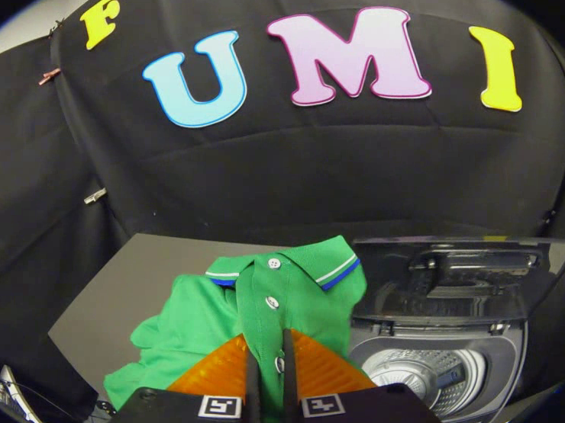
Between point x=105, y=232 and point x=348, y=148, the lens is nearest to point x=348, y=148.
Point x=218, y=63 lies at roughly 573 millimeters from the camera.
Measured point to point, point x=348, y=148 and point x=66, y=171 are 1124 millimeters apart.
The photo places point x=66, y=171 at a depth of 770 millimeters.
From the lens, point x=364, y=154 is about 669 millimeters away.
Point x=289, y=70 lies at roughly 560 millimeters from the camera.
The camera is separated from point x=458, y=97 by 467 millimeters.
